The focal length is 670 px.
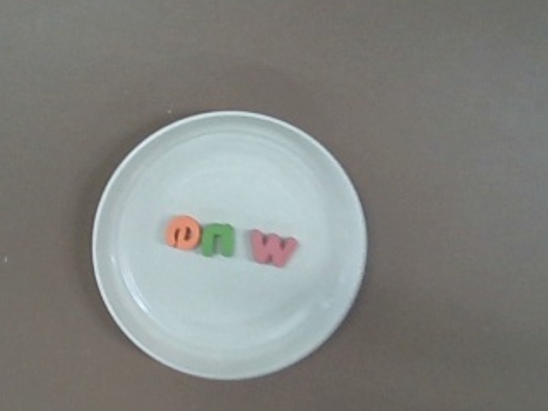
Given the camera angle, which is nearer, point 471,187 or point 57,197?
point 57,197

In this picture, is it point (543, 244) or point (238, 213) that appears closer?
point (238, 213)

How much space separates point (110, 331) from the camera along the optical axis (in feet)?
1.651

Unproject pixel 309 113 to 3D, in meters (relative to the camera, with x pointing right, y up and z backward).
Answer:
(0.025, 0.066, -0.500)

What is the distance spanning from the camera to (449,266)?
53.3cm

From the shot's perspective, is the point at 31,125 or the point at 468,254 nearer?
the point at 31,125

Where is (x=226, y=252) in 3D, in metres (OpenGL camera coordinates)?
(-0.036, -0.036, -0.500)

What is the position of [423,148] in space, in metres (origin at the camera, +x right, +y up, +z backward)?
(0.112, 0.042, -0.516)

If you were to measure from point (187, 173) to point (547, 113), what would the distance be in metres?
0.277

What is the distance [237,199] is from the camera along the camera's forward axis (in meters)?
0.496

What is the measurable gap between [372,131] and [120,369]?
26.7 cm

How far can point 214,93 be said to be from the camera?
1.604ft

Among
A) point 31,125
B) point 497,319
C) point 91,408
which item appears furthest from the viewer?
point 497,319

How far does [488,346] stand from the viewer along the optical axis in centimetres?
54.7

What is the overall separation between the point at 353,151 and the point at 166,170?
0.140 metres

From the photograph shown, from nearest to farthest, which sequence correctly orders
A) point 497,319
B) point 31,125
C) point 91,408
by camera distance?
point 31,125 → point 91,408 → point 497,319

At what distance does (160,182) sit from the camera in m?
0.483

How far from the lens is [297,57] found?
1.619 feet

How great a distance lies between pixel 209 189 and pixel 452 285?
0.687 ft

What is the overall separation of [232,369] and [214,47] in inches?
9.43

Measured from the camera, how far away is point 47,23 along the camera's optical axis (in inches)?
18.37

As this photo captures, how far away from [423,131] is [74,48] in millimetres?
261

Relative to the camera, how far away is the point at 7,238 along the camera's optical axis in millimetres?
483
